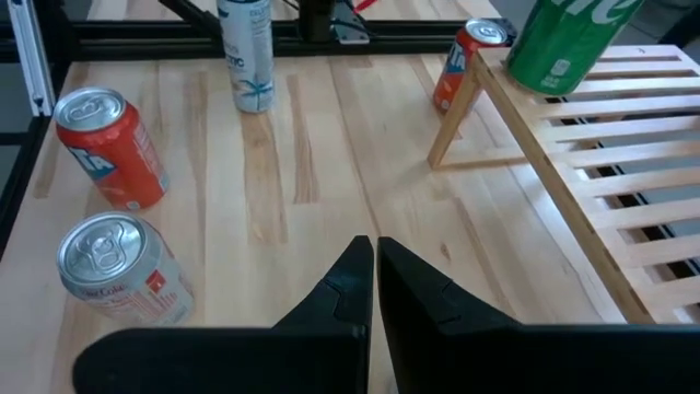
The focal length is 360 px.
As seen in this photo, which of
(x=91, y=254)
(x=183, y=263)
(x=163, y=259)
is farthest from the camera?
(x=183, y=263)

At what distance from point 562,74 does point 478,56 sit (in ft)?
0.27

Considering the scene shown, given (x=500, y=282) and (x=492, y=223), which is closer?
(x=500, y=282)

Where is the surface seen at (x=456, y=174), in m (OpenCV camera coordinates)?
(0.145, -0.025, 0.475)

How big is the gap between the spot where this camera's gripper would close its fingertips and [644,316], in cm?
20.4

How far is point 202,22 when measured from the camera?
510 mm

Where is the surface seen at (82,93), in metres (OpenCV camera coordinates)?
(-0.236, -0.089, 0.312)

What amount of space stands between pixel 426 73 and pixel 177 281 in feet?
1.60

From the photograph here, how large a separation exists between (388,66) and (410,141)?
170 millimetres

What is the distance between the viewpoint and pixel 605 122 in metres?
0.32

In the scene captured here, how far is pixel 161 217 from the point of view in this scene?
0.39 m

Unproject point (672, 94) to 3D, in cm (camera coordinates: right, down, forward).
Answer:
(32.4, -9.8, 35.0)

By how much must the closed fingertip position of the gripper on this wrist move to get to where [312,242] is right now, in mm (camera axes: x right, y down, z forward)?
(-50, 36, 285)

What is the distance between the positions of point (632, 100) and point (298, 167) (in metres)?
0.36

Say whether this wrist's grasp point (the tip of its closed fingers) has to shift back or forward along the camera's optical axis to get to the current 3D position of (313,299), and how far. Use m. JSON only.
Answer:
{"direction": "back", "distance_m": 0.042}

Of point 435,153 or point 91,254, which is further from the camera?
point 435,153

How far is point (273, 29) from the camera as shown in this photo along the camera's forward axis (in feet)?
1.92

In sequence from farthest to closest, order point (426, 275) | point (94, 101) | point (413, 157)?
point (413, 157) → point (94, 101) → point (426, 275)

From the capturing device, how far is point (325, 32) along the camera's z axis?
563mm

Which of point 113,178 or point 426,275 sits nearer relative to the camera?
point 426,275

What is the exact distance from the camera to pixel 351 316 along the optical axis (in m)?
0.06

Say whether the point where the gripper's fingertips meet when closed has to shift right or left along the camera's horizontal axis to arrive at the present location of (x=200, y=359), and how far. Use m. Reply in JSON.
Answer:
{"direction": "left", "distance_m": 0.025}

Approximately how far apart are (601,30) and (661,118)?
0.12m

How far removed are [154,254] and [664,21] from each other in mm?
3708

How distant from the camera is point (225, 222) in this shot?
1.296ft

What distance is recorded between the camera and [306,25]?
0.55m

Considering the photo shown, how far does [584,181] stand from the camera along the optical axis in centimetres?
26.4
